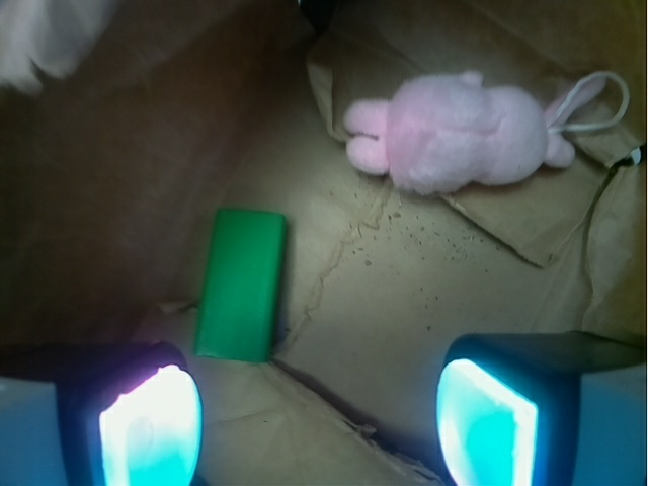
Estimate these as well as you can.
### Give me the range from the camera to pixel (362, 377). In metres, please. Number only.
0.146

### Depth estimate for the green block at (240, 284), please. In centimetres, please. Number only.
14.1

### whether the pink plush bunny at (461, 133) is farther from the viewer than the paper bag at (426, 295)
no

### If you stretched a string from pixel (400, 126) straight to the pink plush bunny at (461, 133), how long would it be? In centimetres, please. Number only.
2.1

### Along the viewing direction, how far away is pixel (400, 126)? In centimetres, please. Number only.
12.1

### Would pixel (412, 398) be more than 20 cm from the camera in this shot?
no

